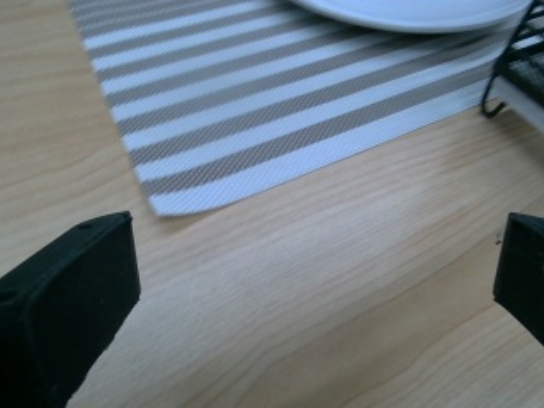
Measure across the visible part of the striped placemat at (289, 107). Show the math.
True span ≈ 18.9 cm
Edge pixels: (111, 107), (466, 107)
Apparent span = 466 - 111 = 355 px
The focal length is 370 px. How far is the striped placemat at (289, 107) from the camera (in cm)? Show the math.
Depth = focal length * true span / apparent span = 370 * 18.9 / 355 = 19.7 cm
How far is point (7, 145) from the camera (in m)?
0.172
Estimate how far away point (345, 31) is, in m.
0.237
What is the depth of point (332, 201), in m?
0.162
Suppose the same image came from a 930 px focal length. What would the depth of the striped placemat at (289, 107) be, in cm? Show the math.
Depth = focal length * true span / apparent span = 930 * 18.9 / 355 = 49.5 cm
